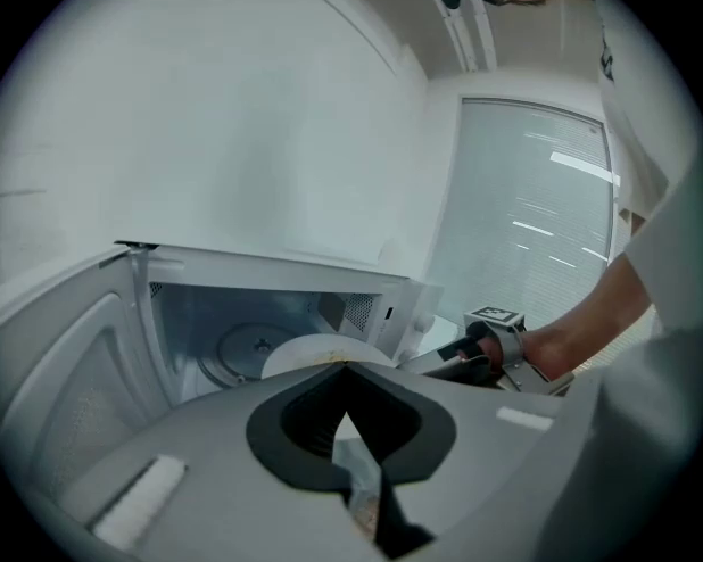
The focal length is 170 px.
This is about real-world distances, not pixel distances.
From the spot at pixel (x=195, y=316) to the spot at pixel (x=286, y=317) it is 0.22 m.
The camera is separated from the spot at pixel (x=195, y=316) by 0.29 m.
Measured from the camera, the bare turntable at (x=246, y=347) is 0.29 m away.
